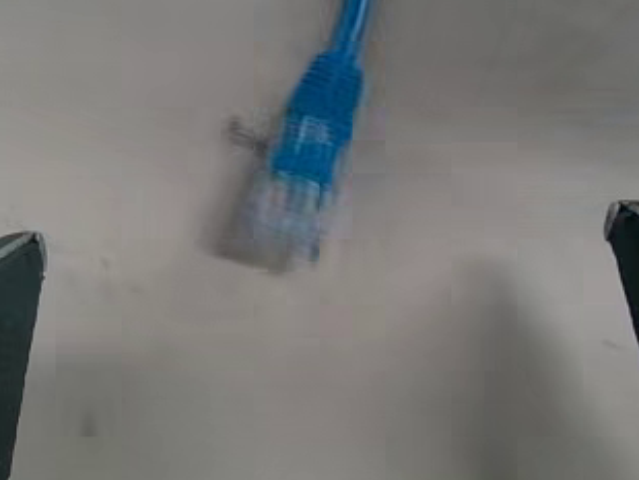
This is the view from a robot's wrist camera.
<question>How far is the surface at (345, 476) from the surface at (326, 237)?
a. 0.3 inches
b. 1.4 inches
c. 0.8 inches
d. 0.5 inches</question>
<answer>b</answer>
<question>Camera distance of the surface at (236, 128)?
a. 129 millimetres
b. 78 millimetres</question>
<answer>a</answer>
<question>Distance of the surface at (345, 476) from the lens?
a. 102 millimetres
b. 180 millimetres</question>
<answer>a</answer>
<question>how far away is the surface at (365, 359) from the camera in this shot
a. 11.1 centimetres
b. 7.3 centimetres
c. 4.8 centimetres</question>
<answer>a</answer>
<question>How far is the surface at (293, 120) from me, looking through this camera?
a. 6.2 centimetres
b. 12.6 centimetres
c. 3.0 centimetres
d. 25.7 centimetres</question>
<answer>b</answer>
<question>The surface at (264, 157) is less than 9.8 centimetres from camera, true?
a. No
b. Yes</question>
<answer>a</answer>
